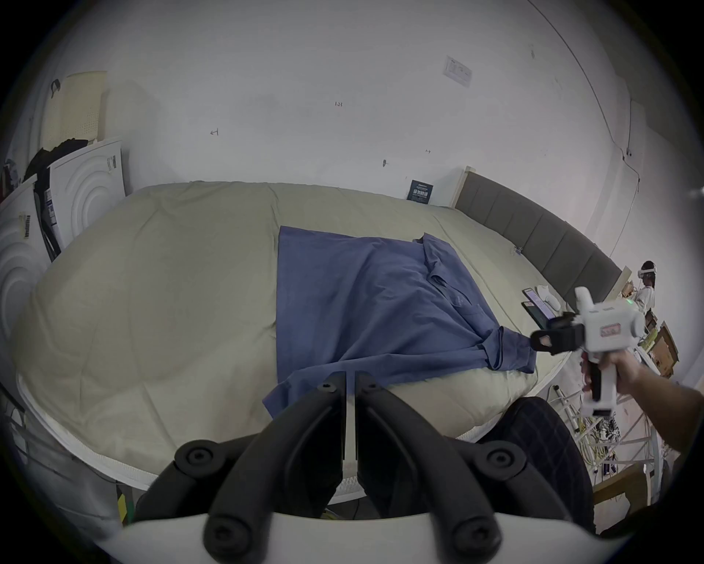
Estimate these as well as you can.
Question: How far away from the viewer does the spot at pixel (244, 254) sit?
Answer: 415 mm.

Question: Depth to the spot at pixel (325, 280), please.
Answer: 391 mm.

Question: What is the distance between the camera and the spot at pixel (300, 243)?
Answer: 479 mm.

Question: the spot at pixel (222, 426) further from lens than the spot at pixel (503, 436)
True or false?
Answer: False.

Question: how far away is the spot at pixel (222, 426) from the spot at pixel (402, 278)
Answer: 422 mm.

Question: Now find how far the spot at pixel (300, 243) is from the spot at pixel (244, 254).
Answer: 134 mm.

